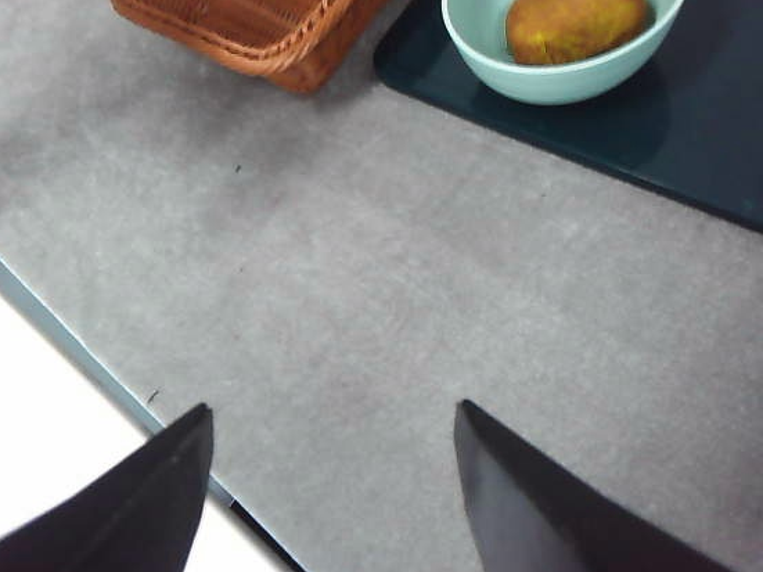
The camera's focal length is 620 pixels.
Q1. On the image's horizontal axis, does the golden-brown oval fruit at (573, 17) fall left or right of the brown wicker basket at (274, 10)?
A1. right

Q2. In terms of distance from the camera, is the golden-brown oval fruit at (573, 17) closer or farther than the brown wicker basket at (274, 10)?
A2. closer

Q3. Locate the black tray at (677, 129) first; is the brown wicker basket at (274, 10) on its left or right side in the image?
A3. left

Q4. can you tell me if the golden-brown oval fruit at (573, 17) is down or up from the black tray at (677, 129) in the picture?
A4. up

